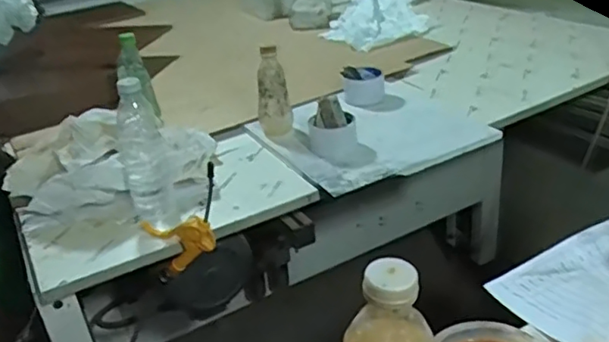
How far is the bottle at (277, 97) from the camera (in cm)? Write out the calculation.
Edge pixels: (267, 45), (277, 136)
Actual size ≈ 17.1 cm
Size in pixels = √((277 − 267)² + (136 − 45)²) = 92 px
Focal length ≈ 600 px
Distance from the camera = focal length × actual size ÷ size in pixels = 600 × 17.1 ÷ 92 = 111.5 cm
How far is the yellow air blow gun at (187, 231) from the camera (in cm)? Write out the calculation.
Edge pixels: (210, 161), (162, 282)
Actual size ≈ 18.6 cm
Size in pixels = √((210 − 162)² + (282 − 161)²) = 130 px
Distance from the camera = focal length × actual size ÷ size in pixels = 600 × 18.6 ÷ 130 = 85.8 cm
